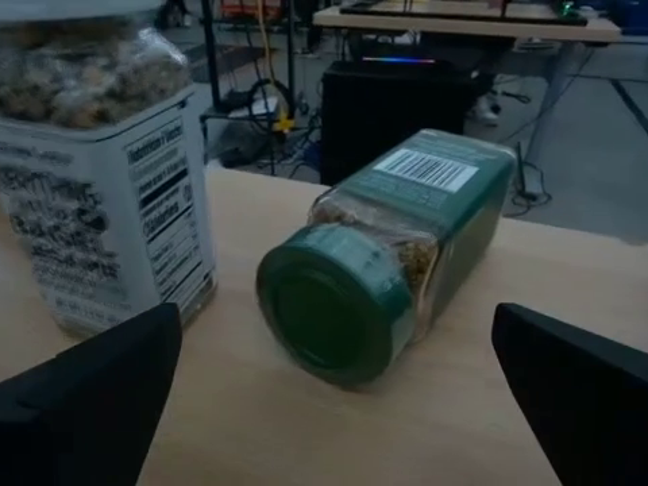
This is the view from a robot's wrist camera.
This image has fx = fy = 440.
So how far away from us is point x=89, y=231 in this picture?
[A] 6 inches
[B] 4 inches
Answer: [B]
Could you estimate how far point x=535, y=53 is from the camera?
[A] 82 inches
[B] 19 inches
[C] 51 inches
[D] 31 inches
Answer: [A]
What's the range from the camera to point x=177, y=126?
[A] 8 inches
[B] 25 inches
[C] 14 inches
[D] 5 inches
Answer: [D]
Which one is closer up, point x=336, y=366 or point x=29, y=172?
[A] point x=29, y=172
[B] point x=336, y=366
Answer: [A]
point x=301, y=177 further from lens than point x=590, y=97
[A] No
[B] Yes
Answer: [A]
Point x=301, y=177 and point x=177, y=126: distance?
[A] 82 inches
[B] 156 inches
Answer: [A]
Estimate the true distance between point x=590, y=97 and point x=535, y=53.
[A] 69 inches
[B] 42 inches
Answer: [A]
